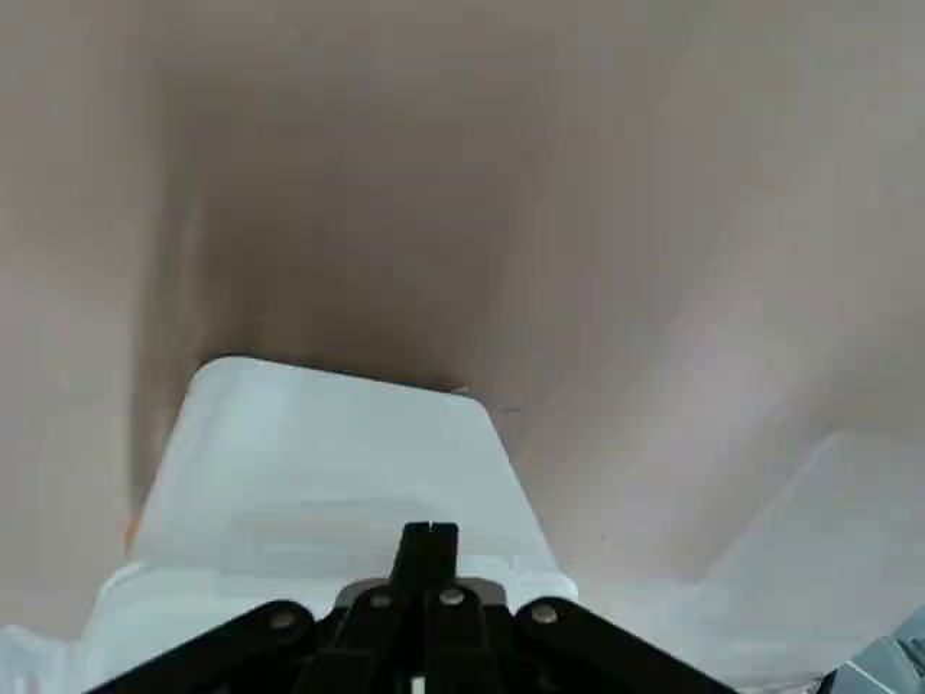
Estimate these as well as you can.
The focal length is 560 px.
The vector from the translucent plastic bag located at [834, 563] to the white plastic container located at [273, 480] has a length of 476 millimeters.
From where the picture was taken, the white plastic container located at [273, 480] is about 176 millimeters away.
